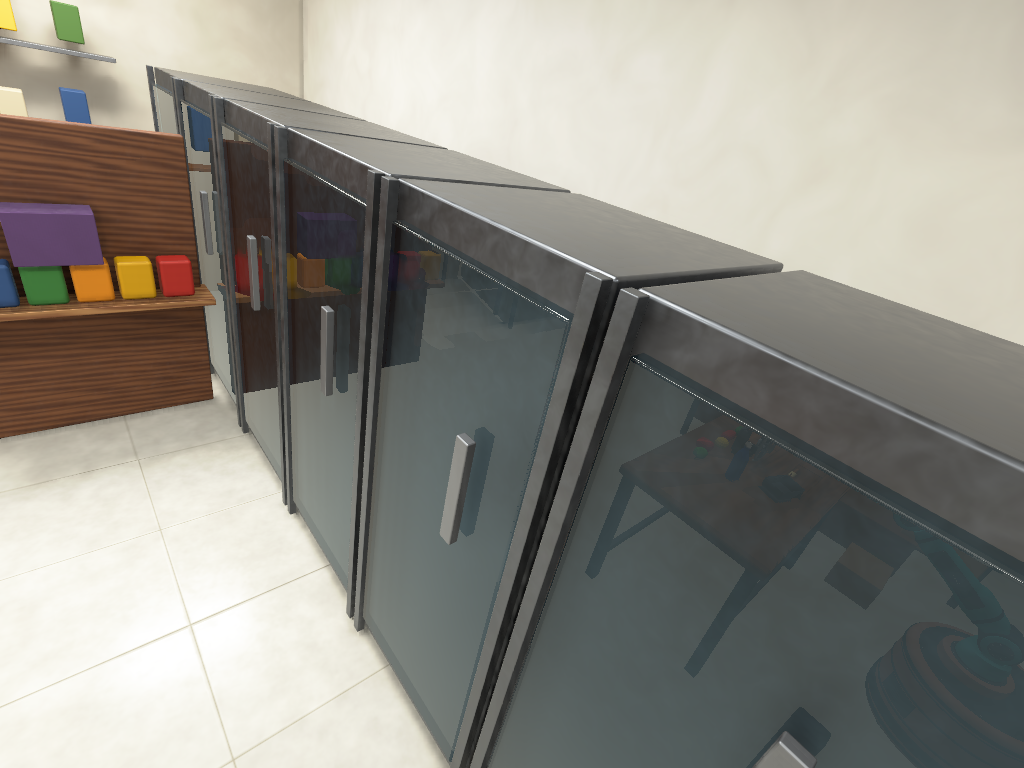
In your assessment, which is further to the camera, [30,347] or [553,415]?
[30,347]

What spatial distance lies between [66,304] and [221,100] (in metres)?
1.36

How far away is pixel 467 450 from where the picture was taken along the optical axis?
3.954ft

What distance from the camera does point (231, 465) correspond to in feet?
9.75

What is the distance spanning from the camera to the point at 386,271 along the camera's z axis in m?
1.43

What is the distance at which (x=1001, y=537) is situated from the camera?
556 mm

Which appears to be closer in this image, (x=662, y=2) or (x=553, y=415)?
(x=553, y=415)

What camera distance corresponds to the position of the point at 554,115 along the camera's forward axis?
252.0 centimetres

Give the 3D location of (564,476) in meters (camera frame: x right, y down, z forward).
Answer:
(0.108, 0.190, 1.010)

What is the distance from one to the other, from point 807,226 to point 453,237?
4.428ft

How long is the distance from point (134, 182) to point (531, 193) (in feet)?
7.80

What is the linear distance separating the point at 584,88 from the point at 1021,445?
233.6 cm

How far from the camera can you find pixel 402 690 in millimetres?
2057

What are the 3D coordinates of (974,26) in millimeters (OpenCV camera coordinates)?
(1295, -1001, 1377)

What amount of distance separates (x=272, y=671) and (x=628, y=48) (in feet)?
10.00

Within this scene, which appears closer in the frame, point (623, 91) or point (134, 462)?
point (623, 91)

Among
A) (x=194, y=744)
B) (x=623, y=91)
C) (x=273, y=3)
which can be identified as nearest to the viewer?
(x=194, y=744)

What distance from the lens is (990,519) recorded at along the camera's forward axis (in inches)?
22.06

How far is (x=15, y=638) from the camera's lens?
6.380 ft

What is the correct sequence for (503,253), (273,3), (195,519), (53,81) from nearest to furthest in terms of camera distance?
(503,253), (195,519), (53,81), (273,3)

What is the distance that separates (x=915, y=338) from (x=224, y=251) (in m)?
3.02

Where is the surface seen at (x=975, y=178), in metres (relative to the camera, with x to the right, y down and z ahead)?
(1.350, -0.599, 1.432)

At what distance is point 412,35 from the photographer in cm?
326.5
